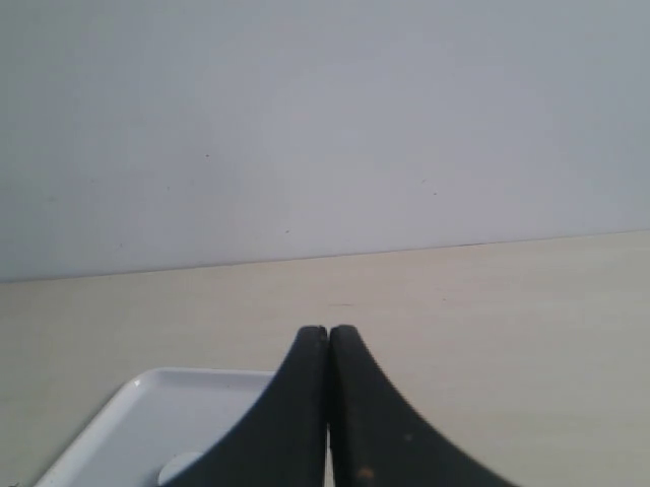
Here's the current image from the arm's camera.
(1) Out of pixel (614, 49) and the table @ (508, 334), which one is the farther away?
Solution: pixel (614, 49)
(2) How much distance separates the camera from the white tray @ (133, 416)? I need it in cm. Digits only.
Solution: 44.6
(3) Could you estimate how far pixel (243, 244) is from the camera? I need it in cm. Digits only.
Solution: 71.8
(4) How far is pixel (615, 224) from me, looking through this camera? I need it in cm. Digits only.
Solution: 68.3
